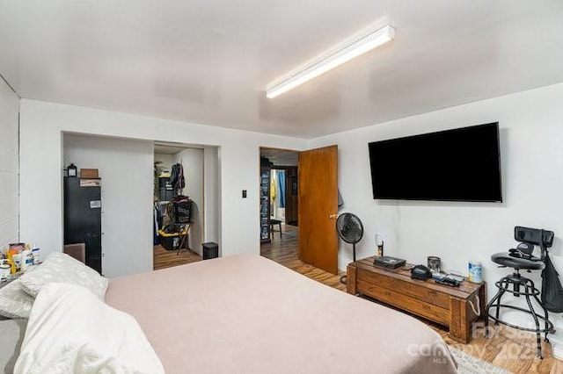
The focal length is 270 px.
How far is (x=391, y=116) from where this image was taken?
11.4 feet

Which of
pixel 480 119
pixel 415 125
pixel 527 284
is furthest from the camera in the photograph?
pixel 415 125

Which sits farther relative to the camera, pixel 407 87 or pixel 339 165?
pixel 339 165

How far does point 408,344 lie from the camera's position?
1220mm

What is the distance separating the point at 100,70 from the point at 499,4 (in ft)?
8.56

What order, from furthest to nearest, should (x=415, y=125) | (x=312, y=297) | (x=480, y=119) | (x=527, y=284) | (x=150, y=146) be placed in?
(x=150, y=146) > (x=415, y=125) > (x=480, y=119) > (x=527, y=284) > (x=312, y=297)

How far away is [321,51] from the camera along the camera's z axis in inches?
70.6

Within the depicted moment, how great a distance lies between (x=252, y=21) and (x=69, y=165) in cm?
326

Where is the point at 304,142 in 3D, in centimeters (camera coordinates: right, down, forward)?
(44, -84, 502)

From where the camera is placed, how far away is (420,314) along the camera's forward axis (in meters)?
2.72

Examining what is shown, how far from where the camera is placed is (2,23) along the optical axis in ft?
4.84

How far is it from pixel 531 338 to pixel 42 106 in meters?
5.26

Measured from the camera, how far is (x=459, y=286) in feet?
8.61

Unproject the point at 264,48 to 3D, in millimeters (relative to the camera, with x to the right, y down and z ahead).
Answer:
(-113, -910, 1749)

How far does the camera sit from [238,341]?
1.21 m

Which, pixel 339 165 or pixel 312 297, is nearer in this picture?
pixel 312 297

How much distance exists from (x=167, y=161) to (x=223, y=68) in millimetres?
5455

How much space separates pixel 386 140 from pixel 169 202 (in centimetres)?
473

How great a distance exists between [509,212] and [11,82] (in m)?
4.76

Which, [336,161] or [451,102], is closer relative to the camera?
[451,102]

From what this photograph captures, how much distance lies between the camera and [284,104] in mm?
2895

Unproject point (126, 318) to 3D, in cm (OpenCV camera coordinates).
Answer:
(-68, 58, 117)

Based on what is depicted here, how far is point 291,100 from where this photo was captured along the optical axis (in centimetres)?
278
